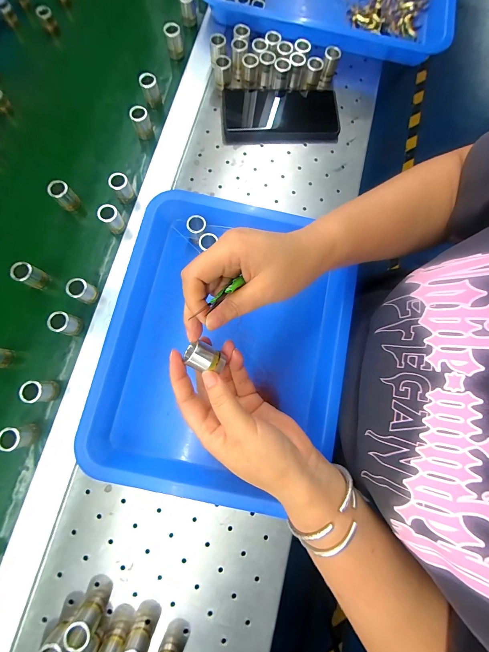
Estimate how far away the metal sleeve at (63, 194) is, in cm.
34.3
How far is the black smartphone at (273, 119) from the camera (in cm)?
38.2
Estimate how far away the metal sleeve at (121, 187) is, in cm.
34.6
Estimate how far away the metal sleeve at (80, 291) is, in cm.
31.6
